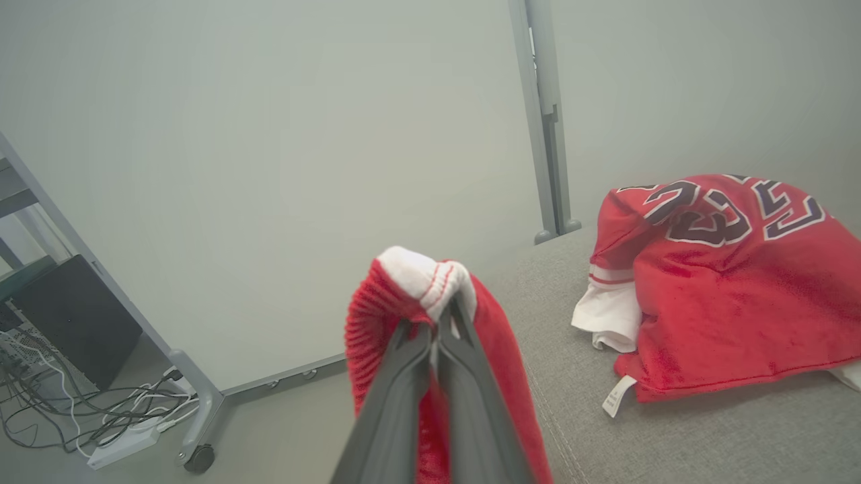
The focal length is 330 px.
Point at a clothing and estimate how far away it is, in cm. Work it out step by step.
Pixel: (730, 257)
Opposite edges: (698, 175), (733, 385)
Span in pixels = sqrt((733 - 698)^2 + (385 - 175)^2) = 213 px
Actual span ≈ 15.0 cm
Depth = focal length * actual span / span in pixels = 330 * 15.0 / 213 = 23.2 cm
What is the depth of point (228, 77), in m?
0.57
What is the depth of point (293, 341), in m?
0.84
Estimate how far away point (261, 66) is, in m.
0.57
